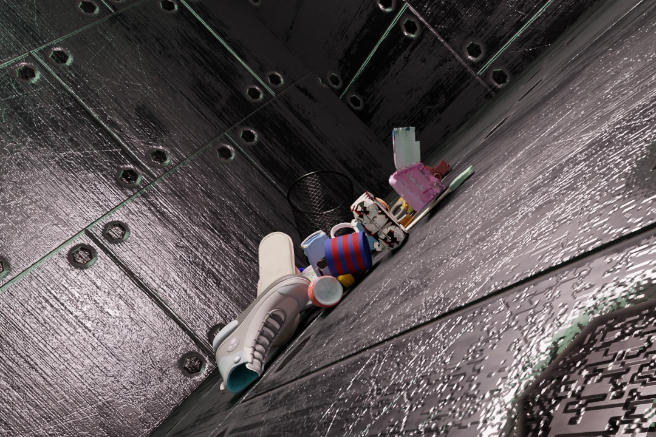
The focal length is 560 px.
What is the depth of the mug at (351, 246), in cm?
108.7
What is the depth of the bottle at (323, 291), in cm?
110.2
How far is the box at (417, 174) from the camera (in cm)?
110.1
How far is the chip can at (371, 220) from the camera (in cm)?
133.3
